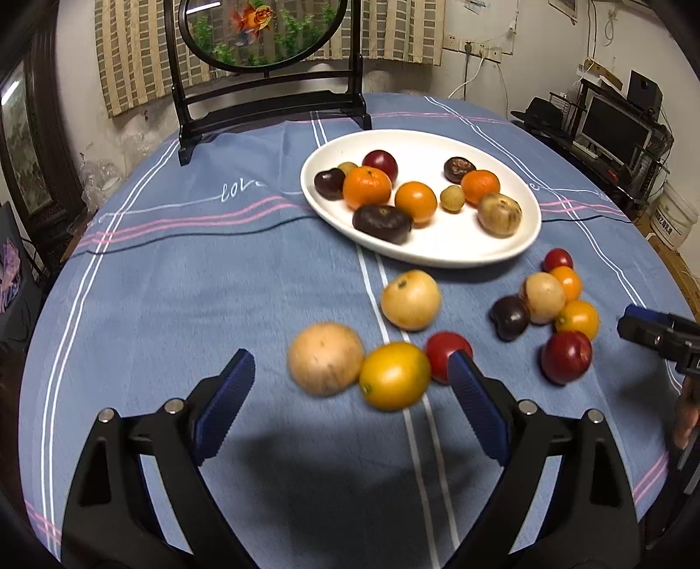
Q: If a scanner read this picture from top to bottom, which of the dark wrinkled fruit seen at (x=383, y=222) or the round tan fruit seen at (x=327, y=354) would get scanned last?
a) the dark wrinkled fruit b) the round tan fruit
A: b
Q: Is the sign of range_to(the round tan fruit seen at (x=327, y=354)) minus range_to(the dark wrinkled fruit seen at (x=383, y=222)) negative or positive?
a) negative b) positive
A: a
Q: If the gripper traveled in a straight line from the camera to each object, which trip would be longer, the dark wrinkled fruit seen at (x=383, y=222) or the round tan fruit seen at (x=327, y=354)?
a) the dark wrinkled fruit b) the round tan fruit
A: a
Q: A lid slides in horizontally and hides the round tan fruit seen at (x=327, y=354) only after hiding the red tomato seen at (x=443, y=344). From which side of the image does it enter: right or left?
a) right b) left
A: a
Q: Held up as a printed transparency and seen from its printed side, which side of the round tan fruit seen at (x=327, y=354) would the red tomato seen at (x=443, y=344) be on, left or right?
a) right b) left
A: a
